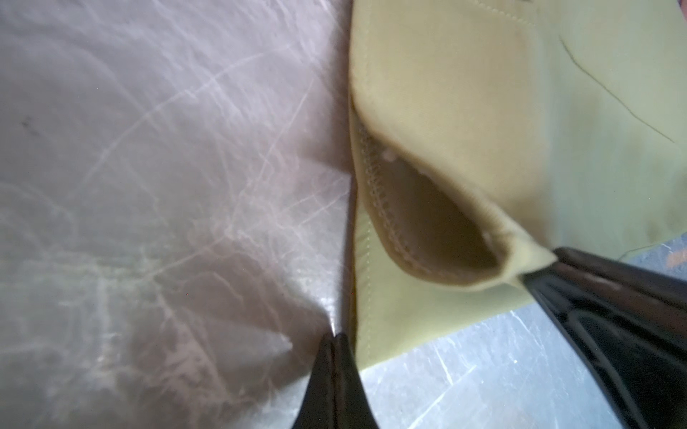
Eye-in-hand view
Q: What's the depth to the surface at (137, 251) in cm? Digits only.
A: 6.8
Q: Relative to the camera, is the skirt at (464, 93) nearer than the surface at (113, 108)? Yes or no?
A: no
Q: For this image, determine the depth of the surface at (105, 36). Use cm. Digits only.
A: 6.2
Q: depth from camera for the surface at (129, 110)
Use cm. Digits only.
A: 6.5
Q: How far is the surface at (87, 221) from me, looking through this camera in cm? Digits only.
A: 6.3
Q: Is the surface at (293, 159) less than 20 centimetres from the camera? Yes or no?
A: yes
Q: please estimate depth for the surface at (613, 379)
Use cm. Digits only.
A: 7.4
